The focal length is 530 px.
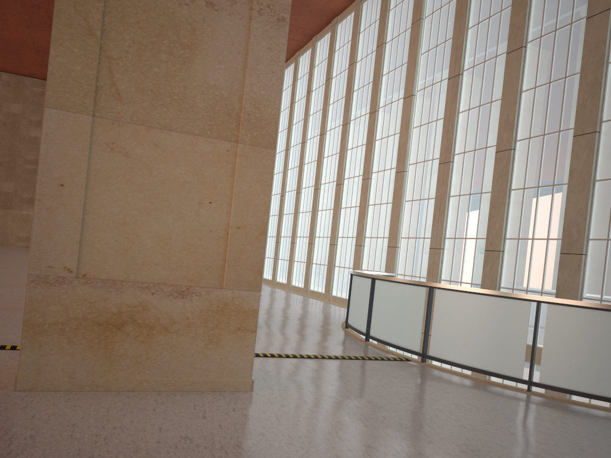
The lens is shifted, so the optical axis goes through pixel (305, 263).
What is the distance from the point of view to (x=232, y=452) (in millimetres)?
5265

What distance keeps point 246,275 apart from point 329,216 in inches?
962

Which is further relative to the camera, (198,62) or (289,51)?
(289,51)

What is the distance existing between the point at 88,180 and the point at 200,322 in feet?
7.80

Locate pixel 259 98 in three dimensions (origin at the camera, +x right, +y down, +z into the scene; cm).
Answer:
(-66, -235, 750)

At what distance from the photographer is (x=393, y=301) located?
495 inches

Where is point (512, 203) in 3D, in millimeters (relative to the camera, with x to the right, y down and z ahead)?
(7031, -2040, 17956)

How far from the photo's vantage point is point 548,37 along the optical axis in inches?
676

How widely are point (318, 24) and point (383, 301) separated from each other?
89.8 ft

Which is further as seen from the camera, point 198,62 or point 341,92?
point 341,92

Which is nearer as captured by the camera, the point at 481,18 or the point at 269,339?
the point at 269,339

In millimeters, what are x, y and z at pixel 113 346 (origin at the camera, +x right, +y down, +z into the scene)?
(-2526, 1092, 6931)

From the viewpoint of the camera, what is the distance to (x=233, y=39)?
7354 mm

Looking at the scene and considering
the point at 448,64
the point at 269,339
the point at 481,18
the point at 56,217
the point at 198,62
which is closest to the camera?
the point at 56,217

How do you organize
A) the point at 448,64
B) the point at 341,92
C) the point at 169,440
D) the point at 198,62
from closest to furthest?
1. the point at 169,440
2. the point at 198,62
3. the point at 448,64
4. the point at 341,92

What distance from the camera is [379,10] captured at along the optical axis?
28333 mm

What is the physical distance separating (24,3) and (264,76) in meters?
37.5

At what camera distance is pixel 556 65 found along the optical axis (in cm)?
1674

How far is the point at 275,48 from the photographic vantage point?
756cm

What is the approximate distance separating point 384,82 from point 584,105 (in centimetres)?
1315

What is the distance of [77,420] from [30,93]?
57772 millimetres

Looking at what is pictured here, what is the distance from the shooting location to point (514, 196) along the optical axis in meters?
17.9

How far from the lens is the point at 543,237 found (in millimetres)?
16560
